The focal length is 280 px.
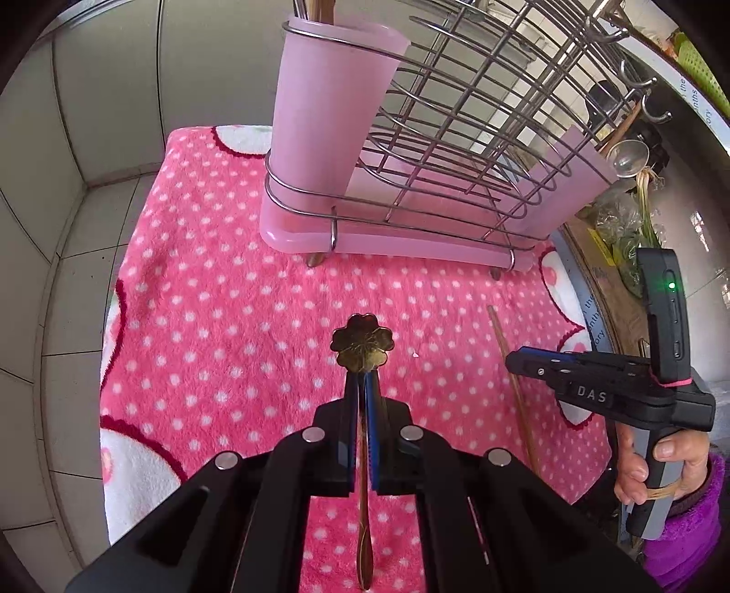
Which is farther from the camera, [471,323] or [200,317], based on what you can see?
[471,323]

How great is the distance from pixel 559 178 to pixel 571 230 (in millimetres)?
269

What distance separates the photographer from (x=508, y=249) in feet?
0.798

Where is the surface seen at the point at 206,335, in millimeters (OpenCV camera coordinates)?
(-103, 17, 165)

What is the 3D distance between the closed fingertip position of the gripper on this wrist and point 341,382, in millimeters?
55

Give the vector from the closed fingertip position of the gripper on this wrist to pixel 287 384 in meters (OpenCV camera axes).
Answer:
(-0.048, 0.013, 0.041)

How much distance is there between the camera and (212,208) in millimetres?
201

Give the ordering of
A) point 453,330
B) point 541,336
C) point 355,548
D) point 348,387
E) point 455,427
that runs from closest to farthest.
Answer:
point 348,387
point 355,548
point 455,427
point 453,330
point 541,336

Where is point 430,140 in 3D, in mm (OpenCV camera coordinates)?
(37, -93, 131)

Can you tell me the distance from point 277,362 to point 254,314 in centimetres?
3.7

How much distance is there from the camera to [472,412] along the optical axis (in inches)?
8.05

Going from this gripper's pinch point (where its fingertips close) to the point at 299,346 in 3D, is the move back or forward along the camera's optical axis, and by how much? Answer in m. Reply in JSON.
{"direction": "forward", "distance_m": 0.054}

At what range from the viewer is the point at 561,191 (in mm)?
178

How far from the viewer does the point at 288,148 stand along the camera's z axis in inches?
5.36

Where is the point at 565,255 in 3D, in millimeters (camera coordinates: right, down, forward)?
(338, -90, 376)

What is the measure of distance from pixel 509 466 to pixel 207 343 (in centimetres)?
17.5

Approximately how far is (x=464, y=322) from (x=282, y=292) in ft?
0.506

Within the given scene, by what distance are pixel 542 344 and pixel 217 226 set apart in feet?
1.087

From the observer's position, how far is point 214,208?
20.1 cm

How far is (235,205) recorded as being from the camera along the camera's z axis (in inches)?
8.27

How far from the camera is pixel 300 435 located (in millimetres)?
77

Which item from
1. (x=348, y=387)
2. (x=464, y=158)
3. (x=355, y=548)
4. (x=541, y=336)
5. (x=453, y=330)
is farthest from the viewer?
(x=464, y=158)

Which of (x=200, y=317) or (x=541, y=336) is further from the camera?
(x=541, y=336)

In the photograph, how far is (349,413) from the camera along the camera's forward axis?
92 mm

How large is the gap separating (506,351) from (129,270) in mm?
326

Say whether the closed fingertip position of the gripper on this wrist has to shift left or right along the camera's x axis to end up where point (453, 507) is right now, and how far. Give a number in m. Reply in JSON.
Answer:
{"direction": "right", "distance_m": 0.021}

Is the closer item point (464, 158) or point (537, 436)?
point (537, 436)
